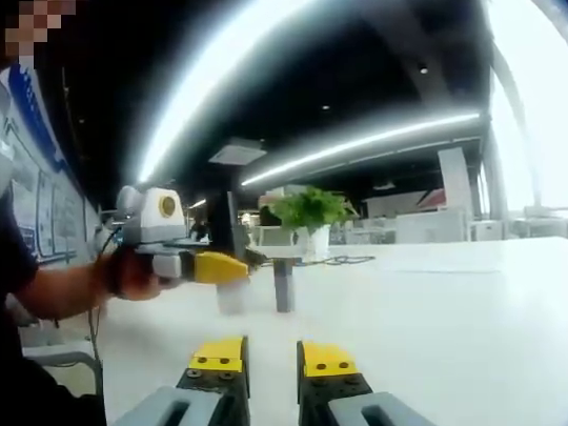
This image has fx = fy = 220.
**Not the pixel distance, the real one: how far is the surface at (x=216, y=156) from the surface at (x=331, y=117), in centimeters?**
I get 231.0 cm.

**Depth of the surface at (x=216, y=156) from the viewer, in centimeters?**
The surface at (x=216, y=156) sits about 417.4 cm away.

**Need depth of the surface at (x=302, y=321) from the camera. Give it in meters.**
About 0.272 m from the camera.

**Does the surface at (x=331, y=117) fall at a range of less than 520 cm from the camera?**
Yes.

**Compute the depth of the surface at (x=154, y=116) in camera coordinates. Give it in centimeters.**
Somewhere near 258.3 cm.

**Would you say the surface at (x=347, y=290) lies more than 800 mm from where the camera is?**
No.

